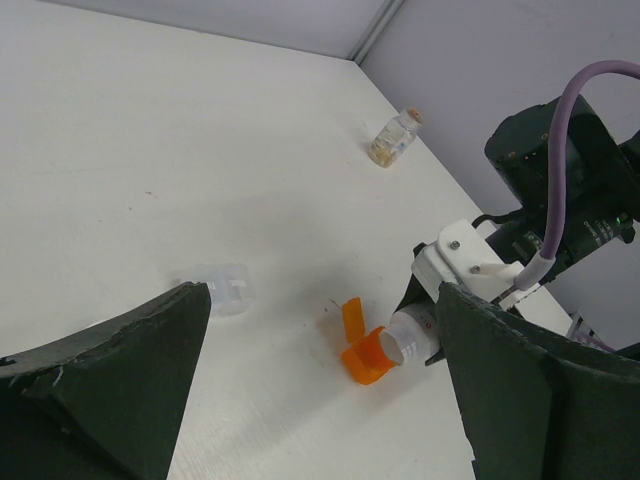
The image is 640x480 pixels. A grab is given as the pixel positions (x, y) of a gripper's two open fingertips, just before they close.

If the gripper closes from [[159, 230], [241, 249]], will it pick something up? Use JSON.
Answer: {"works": false, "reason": "misses"}

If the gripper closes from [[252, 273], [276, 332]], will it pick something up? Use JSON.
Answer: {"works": false, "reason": "misses"}

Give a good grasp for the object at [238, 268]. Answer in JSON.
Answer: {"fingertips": [[208, 263], [232, 324]]}

